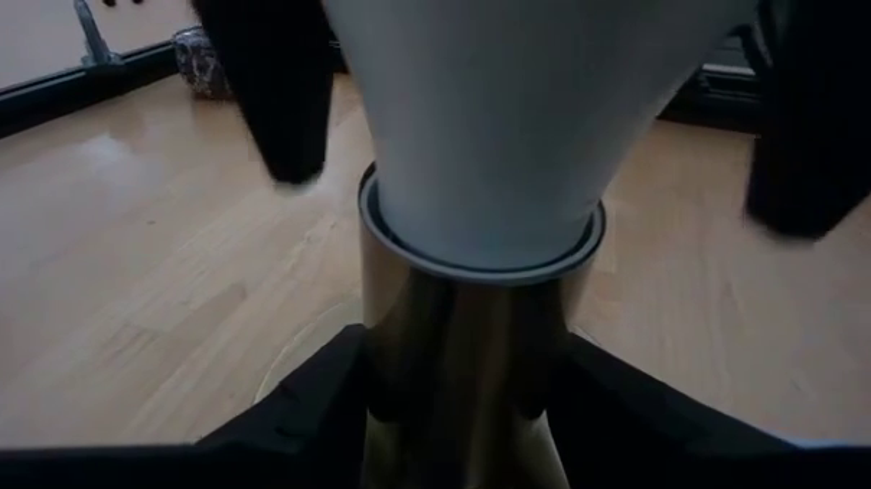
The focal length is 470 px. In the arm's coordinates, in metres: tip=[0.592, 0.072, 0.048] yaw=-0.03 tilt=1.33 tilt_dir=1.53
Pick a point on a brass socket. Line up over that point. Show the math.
Brass socket: at (467, 375)
Spot straight below the gripper: (447, 403)
Gap right in the image ≈ -0.002 m
Gap up in the image ≈ -0.028 m, ignoring height (the point only appears above the landing spot because of the viewpoint)
Image right, in the arm's axes = (cos(yaw), sin(yaw)) = (cos(-0.03), sin(-0.03)) = (1.000, -0.030)
Image up, in the arm's axes = (-sin(yaw), cos(yaw)) = (0.030, 1.000)
Move = gap right × image right + gap up × image up = -0.002 × (1.000, -0.030) + (-0.028) × (0.030, 1.000) = (-0.003, -0.028) m
Goal = tip + move = (0.592, 0.072) + (-0.003, -0.028) = (0.589, 0.044) m
Length of the move = √((-0.003)² + (-0.028)²) = 0.028 m
Lined up before moving (within 0.02 m)? 0.028 ≥ 0.02, so no
